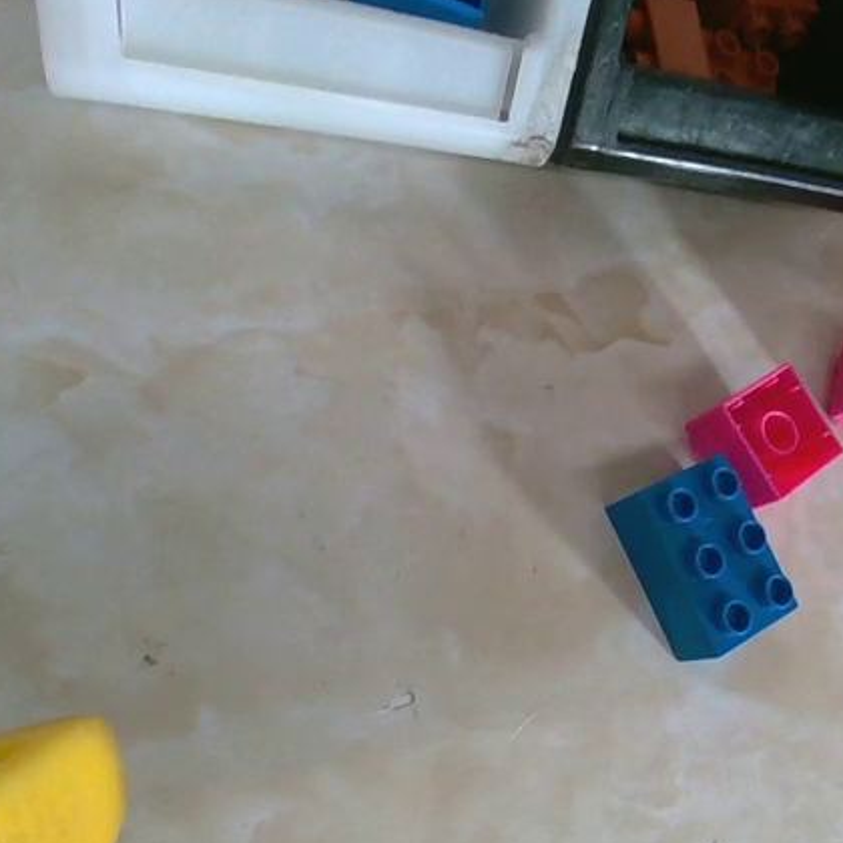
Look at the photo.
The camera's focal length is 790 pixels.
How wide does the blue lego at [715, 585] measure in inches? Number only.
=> 1.4
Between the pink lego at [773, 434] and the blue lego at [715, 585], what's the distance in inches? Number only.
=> 2.0
